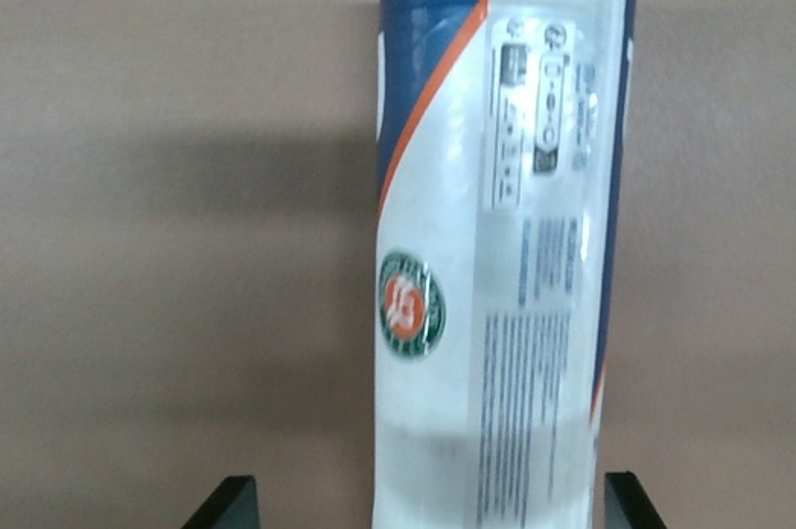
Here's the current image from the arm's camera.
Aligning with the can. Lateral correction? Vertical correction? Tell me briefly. Approximately 1.8cm to the right and 5.7cm up.
